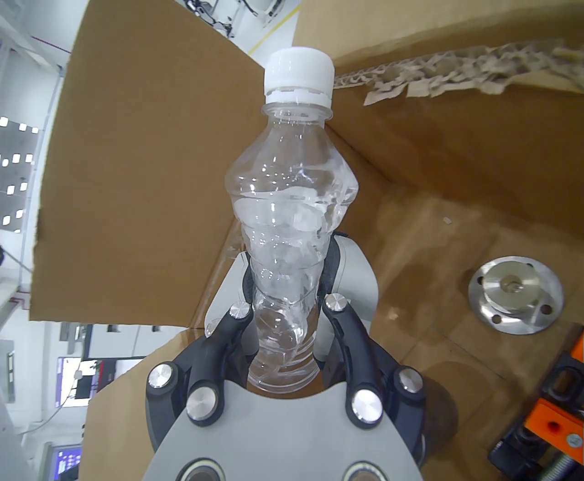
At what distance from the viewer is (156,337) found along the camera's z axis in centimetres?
77.7
